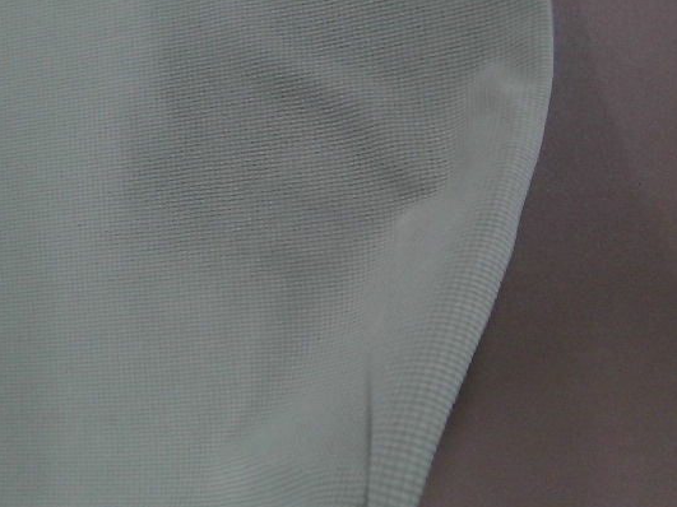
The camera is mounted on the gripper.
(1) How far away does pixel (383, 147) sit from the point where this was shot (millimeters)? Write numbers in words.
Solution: two hundred thirty-four millimetres
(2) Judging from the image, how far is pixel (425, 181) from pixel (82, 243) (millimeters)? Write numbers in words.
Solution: one hundred forty-eight millimetres
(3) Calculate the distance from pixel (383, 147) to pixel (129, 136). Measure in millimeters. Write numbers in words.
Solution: one hundred ten millimetres
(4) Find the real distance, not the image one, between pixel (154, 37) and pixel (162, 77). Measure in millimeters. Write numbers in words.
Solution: eighteen millimetres
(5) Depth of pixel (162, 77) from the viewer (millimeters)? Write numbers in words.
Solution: two hundred fifty-one millimetres
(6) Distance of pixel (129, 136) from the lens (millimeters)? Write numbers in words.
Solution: two hundred fifty-two millimetres
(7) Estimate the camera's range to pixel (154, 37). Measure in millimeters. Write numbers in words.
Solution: two hundred fifty-two millimetres
